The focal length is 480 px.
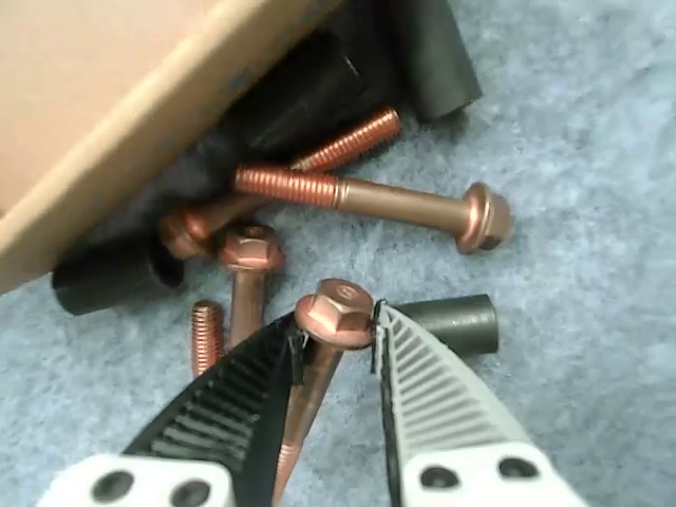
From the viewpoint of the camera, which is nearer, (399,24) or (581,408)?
(399,24)

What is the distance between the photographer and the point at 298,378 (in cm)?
11.9

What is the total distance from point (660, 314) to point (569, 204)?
4.6 cm

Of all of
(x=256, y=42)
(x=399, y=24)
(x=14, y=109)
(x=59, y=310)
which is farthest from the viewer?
(x=59, y=310)

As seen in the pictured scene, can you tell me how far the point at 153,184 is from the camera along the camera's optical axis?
0.480ft

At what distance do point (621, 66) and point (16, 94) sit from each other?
0.170 metres

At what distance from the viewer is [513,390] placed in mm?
157

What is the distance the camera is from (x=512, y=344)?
0.502ft

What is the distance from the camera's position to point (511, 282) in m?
0.147

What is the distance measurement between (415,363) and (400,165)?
6.3 centimetres

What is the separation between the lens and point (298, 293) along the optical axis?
0.503 feet

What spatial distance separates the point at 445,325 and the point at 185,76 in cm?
9.4

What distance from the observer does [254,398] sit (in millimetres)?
95

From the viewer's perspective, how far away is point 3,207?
0.149 m

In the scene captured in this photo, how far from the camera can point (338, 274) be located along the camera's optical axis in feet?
0.494

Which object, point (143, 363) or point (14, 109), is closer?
point (14, 109)

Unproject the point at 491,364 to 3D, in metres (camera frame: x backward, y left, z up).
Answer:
(-0.155, -0.050, -0.036)

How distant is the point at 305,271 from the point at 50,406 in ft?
0.356

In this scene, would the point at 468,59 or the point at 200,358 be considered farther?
the point at 200,358

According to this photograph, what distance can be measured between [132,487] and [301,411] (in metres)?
0.060

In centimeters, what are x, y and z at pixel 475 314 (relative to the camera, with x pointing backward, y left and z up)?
(-13.8, -4.0, -1.7)

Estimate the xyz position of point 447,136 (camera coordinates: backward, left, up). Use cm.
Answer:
(-13.6, -3.1, 3.4)

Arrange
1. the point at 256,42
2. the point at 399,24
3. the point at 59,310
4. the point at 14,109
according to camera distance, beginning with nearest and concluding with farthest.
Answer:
the point at 256,42 < the point at 399,24 < the point at 14,109 < the point at 59,310
